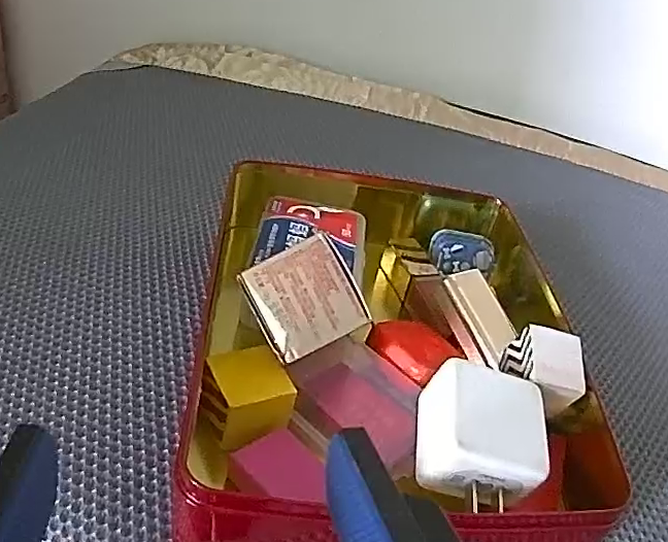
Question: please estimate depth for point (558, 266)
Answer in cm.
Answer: around 44.8cm

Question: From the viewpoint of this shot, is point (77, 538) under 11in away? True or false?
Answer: true

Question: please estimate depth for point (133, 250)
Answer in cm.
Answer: around 38.6cm

